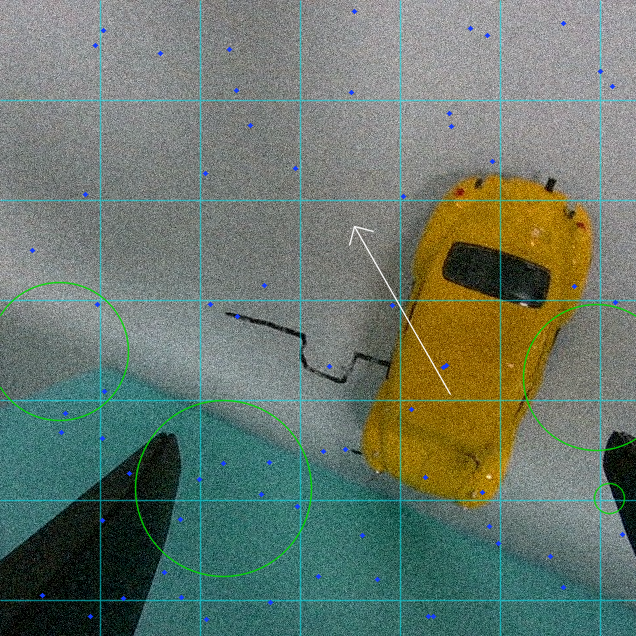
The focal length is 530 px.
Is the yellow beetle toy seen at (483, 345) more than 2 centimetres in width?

Yes.

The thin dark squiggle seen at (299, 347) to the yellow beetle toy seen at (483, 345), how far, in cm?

About 7.9 centimetres.

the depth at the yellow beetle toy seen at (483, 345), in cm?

About 13.3 centimetres.

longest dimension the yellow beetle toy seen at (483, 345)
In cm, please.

About 9.5 centimetres.

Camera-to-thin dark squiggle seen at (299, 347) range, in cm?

About 19.4 centimetres.

